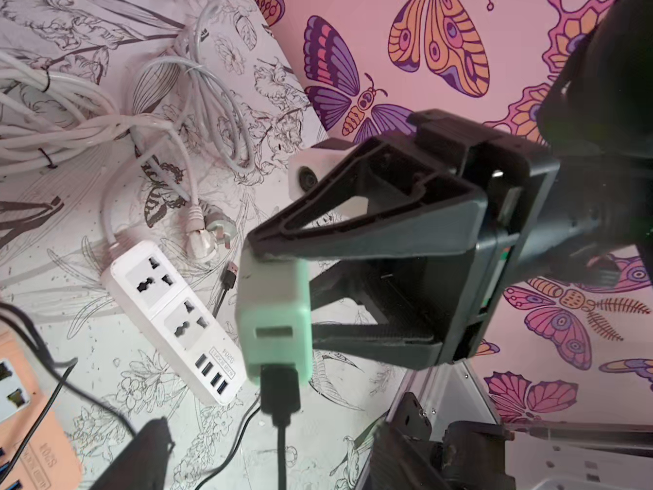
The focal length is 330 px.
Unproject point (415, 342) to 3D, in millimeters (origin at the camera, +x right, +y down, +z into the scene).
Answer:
(38, 42, 155)

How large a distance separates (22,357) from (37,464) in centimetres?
6.6

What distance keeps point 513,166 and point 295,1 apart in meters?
0.60

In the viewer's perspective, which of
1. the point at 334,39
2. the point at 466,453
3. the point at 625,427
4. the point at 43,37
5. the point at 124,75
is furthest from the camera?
the point at 625,427

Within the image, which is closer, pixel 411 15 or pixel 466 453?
pixel 466 453

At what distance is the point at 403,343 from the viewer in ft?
0.51

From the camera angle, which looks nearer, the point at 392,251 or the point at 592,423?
the point at 392,251

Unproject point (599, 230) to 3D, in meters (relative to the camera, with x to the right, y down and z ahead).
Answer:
(0.118, -0.006, 0.167)

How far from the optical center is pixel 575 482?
0.33 metres

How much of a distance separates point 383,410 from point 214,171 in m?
0.40

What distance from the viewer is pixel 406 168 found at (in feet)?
0.46

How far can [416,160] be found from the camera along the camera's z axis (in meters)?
0.14

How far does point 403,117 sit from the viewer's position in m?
0.58

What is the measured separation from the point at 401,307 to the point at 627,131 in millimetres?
111

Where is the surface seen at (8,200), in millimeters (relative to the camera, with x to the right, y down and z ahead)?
(-261, -35, 230)

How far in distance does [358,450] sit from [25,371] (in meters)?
0.38

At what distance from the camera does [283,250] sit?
11.7 cm

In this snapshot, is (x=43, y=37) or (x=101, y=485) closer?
(x=101, y=485)

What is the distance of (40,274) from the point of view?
231 millimetres

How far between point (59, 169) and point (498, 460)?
0.51 metres

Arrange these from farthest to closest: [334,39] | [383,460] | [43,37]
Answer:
[334,39]
[43,37]
[383,460]

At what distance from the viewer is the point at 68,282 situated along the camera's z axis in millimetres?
245

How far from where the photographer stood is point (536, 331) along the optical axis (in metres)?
0.63
